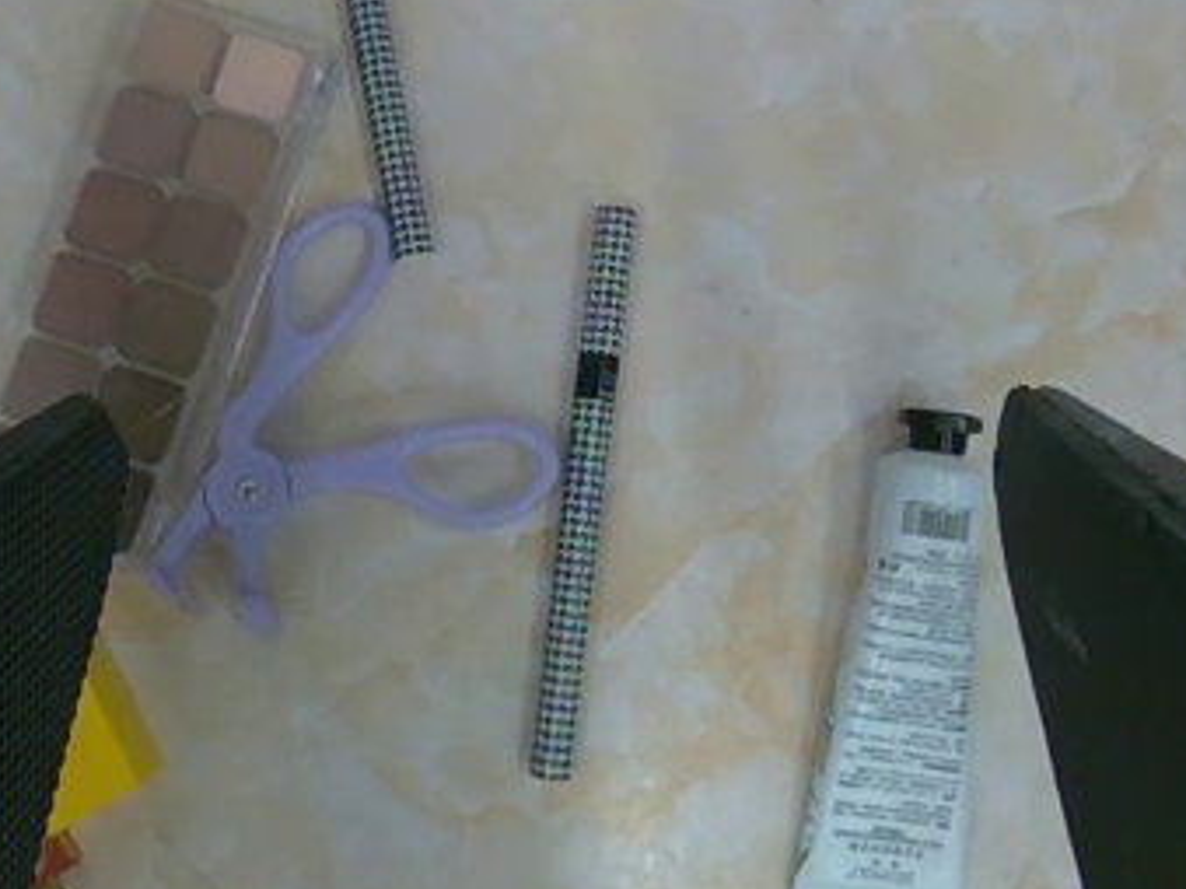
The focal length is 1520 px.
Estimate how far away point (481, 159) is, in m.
0.363
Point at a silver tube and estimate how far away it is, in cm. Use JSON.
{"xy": [893, 680], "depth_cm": 32.7}
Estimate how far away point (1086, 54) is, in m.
0.369
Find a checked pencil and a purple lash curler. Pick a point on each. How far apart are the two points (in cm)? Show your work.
Checked pencil: pixel (582, 484), depth: about 34.3 cm
Purple lash curler: pixel (250, 488), depth: about 33.1 cm
Difference in the image plane: about 7.3 cm
Depth difference = 34.3 - 33.1 = 1.2 cm
Distance = sqrt(difference in the image plane^2 + depth difference^2) = sqrt(7.3^2 + 1.2^2) = 7.4 cm
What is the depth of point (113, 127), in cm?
35.9
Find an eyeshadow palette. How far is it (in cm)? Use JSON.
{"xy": [169, 215], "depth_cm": 35.5}
